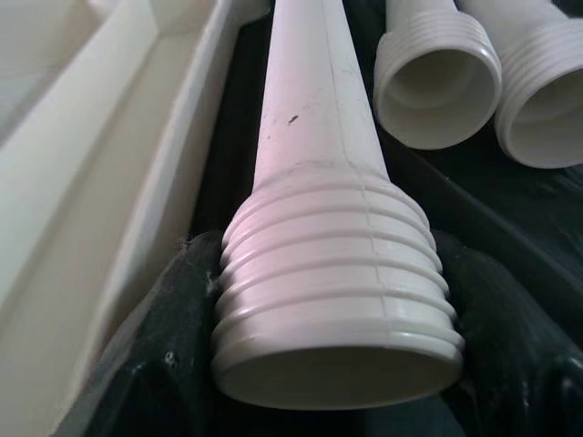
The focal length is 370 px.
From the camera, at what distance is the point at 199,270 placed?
0.071 meters

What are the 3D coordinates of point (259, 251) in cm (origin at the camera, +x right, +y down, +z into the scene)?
(-0.6, 0.7, 6.5)

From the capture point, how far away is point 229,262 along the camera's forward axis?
7.3 centimetres

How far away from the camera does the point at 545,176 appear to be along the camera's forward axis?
0.511 feet

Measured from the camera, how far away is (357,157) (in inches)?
3.29

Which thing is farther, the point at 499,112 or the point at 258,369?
the point at 499,112

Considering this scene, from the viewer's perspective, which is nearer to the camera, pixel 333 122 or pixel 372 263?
pixel 372 263

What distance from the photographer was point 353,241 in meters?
0.062

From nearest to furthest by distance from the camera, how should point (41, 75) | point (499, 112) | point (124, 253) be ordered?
point (124, 253)
point (499, 112)
point (41, 75)

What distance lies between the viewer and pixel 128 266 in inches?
3.24

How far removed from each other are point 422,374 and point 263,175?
0.052 m

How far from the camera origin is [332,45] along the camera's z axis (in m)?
0.121

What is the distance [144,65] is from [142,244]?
172mm

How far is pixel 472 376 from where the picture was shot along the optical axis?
61mm

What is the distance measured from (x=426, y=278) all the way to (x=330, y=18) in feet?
0.364

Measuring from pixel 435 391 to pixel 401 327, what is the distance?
0.084 ft

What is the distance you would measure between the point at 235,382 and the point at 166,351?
1.6 cm

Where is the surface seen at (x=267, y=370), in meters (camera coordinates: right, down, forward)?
(-0.004, 0.028, 0.064)

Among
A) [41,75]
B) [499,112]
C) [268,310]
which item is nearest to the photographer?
[268,310]

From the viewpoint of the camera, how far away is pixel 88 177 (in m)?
0.156

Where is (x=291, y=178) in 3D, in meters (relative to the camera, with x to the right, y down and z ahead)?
(0.000, -0.007, 0.075)

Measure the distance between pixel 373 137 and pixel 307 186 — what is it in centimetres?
3.5

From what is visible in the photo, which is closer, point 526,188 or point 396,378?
point 396,378
